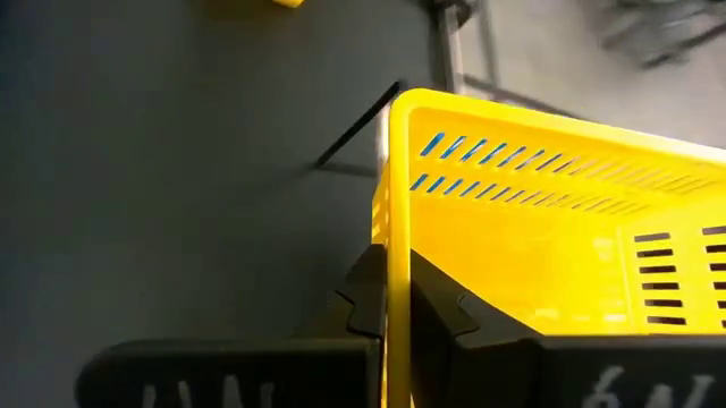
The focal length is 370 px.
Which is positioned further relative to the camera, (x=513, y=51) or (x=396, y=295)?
(x=513, y=51)

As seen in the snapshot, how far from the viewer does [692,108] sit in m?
2.852

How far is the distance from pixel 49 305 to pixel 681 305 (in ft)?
1.374

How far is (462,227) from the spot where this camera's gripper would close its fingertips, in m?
0.079

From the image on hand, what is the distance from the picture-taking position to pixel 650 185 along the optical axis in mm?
160

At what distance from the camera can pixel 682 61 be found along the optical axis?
3.015m

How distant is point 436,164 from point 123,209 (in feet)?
1.009

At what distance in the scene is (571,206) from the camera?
18.9 cm

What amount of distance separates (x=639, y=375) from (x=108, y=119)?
0.420 meters

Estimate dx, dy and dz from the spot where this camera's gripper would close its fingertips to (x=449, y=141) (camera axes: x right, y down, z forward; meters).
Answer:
(0.020, -0.040, 0.019)

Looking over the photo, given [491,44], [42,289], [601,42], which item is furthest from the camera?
[601,42]

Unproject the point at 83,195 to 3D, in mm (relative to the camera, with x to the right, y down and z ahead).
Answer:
(-243, -8, 322)

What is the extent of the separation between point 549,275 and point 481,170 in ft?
0.241

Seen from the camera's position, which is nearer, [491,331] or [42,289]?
[491,331]

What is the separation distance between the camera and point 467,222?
179 mm

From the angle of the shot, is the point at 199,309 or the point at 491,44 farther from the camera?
the point at 491,44

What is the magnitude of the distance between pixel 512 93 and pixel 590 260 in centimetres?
201.5

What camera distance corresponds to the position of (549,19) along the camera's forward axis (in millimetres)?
2379

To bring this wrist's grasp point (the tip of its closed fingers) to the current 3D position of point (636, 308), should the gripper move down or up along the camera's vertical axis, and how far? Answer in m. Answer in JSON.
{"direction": "down", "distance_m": 0.036}

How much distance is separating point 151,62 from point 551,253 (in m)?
0.405

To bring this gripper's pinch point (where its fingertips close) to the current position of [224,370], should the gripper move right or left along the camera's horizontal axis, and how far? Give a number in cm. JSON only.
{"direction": "left", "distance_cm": 2.3}

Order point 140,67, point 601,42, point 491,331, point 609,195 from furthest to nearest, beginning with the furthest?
point 601,42, point 140,67, point 609,195, point 491,331

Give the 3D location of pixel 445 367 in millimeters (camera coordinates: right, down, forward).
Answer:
(14, 28, 63)

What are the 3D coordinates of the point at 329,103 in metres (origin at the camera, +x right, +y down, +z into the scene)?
(-0.040, -0.126, 0.467)

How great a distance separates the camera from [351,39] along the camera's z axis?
1.684 feet

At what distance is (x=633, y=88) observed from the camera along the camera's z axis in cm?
261.0

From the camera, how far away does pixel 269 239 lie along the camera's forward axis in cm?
38.5
